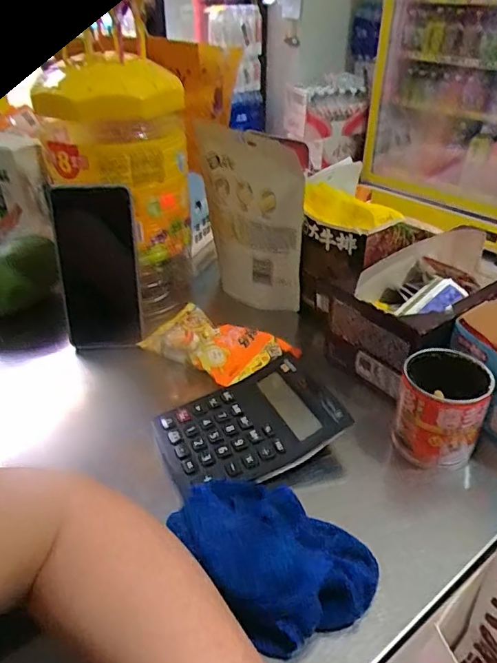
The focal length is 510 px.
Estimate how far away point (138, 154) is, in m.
0.477
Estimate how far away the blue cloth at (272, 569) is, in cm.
32.1
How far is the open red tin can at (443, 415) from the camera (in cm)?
40.2
